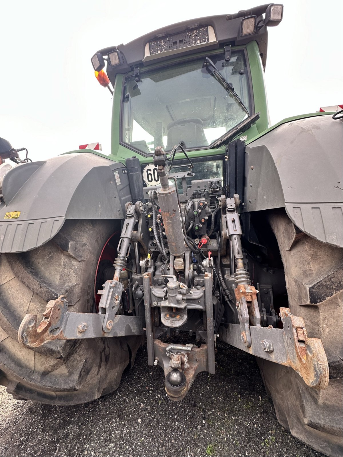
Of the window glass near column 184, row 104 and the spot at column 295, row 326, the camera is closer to the spot at column 295, row 326.
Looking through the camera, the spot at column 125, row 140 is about 2.55 meters away.
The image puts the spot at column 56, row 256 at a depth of 1.50 meters.
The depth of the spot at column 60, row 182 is 1.54 meters.
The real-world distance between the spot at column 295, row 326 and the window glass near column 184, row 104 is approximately 2.14 meters.
